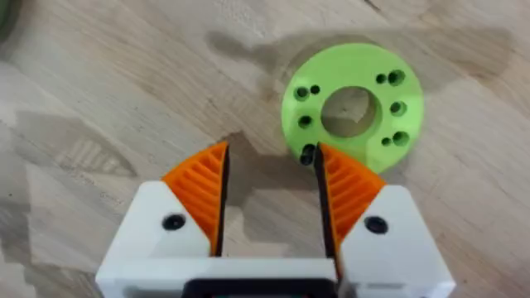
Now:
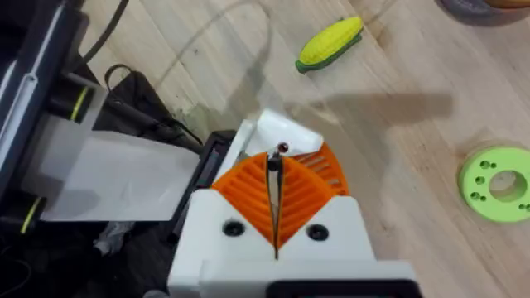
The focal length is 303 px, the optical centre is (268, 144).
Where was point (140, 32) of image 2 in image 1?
out of view
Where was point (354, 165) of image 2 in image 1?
[132, 171]
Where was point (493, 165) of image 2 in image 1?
[316, 90]
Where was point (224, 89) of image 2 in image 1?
out of view
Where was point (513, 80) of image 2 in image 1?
out of view
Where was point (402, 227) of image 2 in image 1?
[244, 237]
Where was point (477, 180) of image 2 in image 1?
[302, 123]
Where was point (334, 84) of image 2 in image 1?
[37, 56]
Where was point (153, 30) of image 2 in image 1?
out of view
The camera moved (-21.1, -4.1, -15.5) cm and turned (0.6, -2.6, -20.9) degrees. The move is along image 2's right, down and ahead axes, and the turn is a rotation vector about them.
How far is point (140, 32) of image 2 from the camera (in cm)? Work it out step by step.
Same point in image 1: out of view, so can't triangulate
Depth ≈ 43.6 cm
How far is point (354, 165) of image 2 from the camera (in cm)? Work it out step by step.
Same point in image 1: (132, 171)
Lens distortion: small
With the camera's turn undone = (132, 171) rotated by (-0.6, 2.6, 20.9) degrees = (147, 127)
Disparity in x = 147 − 354 = -207 px
Pixels from centre = 147 − 268 = -121 px
Depth = (focal length × move right − pixels from centre × move ahead) ÷ disparity = (303 × (-21.1) − (-121) × (-15.5)) ÷ (-207) = (-6393.3 − 1875.5) ÷ (-207) = -8268.8 ÷ (-207) = 39.9 cm
